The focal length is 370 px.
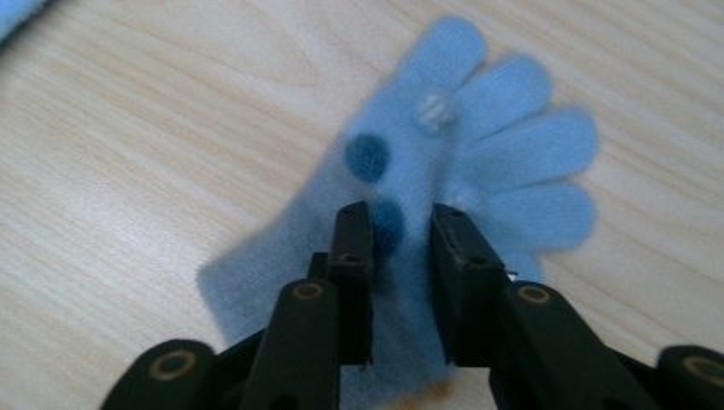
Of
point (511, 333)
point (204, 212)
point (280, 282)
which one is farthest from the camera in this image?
point (204, 212)

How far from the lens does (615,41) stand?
0.119 m

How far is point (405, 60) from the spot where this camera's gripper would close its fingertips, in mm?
52

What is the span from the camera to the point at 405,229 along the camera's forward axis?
94 mm

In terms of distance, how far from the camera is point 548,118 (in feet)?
0.324

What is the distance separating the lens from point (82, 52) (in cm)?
11.8

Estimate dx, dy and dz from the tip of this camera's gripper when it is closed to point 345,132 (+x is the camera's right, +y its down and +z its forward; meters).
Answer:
(-0.014, -0.029, 0.001)

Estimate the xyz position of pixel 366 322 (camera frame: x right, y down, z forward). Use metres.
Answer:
(0.001, 0.023, 0.073)

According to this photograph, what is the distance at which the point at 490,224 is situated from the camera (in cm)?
9.5

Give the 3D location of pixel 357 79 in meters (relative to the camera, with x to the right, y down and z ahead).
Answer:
(-0.001, -0.040, 0.117)

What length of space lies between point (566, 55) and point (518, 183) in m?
0.054

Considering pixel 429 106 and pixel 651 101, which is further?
pixel 651 101

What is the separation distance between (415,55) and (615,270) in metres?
0.090

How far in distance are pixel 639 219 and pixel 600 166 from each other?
2.0cm

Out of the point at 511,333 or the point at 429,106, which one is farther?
the point at 429,106

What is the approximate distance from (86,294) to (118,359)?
22mm

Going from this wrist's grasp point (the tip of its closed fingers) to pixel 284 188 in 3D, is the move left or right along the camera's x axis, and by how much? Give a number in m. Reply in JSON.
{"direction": "left", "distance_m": 0.033}

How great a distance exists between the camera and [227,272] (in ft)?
0.339

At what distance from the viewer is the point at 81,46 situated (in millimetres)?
118

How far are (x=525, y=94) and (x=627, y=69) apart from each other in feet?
0.154

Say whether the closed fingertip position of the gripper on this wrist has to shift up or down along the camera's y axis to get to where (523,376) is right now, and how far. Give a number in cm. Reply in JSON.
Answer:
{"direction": "down", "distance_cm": 2.2}

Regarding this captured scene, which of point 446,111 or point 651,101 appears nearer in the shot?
point 446,111

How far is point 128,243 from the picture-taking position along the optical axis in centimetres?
11.4

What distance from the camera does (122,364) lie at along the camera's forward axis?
0.112 metres

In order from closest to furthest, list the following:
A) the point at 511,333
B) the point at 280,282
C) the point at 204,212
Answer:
the point at 511,333 → the point at 280,282 → the point at 204,212

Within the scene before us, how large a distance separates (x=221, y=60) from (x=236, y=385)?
3.85 inches

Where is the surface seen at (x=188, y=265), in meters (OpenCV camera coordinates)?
(-0.053, 0.019, 0.114)
